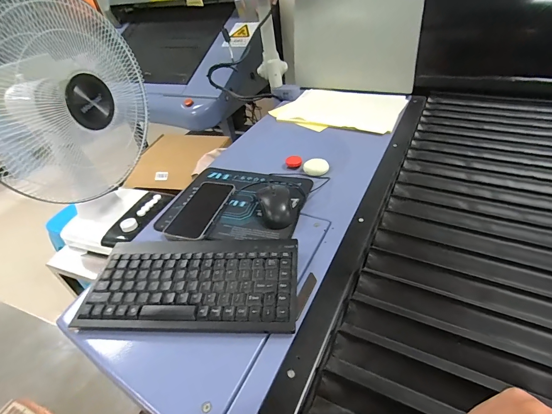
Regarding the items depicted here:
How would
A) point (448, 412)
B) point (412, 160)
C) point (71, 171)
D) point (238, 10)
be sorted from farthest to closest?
point (238, 10) > point (71, 171) > point (412, 160) > point (448, 412)

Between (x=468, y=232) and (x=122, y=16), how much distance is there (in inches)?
93.58

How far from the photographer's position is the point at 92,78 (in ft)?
2.486

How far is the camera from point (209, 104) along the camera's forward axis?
154.8cm

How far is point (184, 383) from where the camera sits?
352 millimetres

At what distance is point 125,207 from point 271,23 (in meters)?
0.724

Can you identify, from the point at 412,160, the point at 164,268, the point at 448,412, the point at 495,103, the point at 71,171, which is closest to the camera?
the point at 448,412

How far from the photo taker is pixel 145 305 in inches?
16.56

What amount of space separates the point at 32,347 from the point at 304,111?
36.37 inches

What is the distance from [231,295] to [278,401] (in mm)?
137

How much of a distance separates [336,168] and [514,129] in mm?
426

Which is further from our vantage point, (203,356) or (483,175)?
(483,175)

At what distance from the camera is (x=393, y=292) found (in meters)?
0.428

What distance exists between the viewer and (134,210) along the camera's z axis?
0.990m

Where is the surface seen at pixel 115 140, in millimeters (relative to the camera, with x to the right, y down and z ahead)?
(-484, -202, 954)

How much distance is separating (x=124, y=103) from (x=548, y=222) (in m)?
1.028

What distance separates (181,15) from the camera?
6.434ft

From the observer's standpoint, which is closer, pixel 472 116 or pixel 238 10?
pixel 472 116

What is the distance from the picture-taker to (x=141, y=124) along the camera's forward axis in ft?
3.227

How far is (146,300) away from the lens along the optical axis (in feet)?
1.403

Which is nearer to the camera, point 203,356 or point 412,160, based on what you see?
point 203,356

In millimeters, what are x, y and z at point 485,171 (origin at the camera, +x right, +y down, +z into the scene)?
(405, -69, 611)

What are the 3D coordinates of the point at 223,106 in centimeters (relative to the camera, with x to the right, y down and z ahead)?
(-26.4, -51.0, 160.1)
